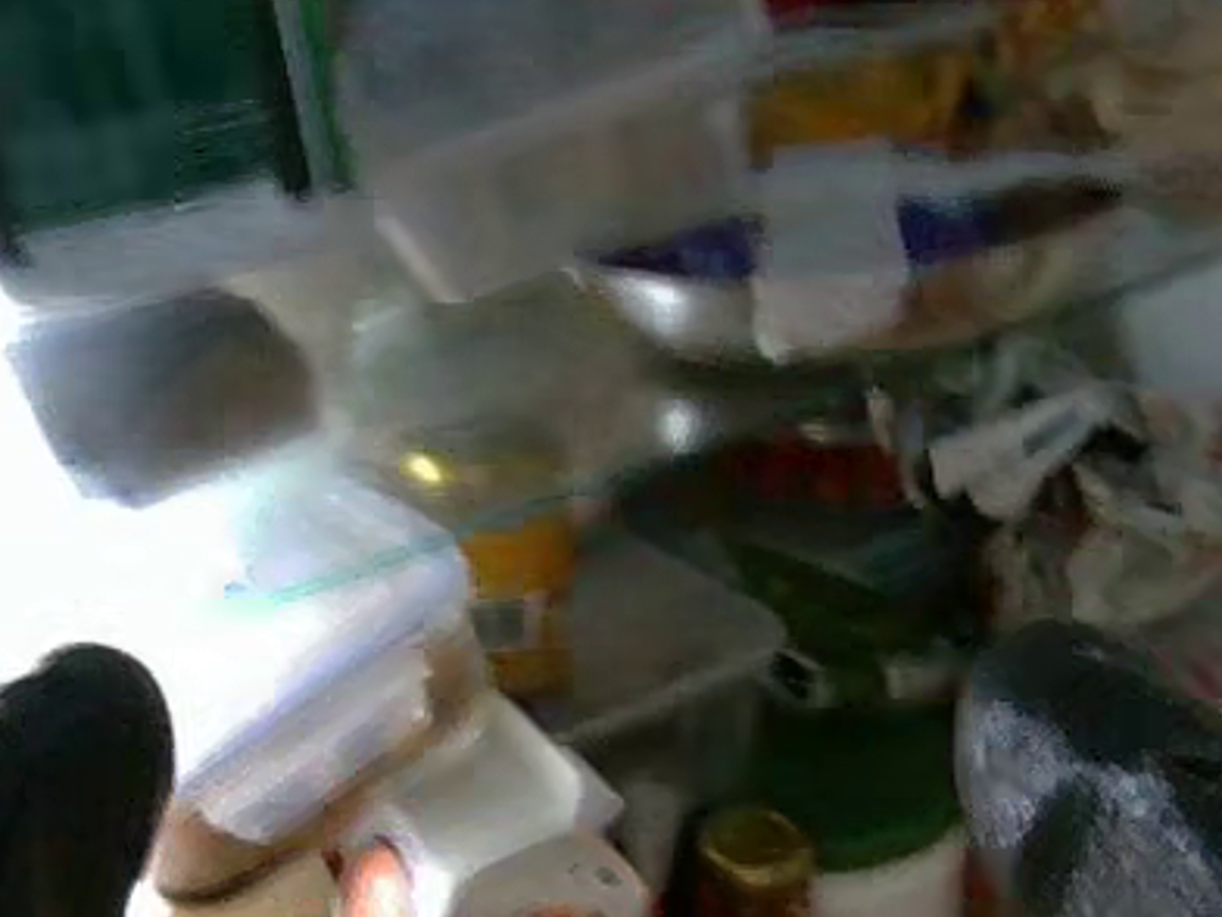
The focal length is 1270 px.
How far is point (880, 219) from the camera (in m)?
0.330
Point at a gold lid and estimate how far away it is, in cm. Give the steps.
Pixel: (762, 853)
Endpoints: (699, 851), (812, 851)
Size in the image = 812 − 699 = 113 px
Real size ≈ 3.8 cm
Depth = focal length × real size ÷ size in the image = 1270 × 3.8 ÷ 113 = 42.7 cm
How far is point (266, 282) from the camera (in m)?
0.278
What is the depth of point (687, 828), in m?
0.445
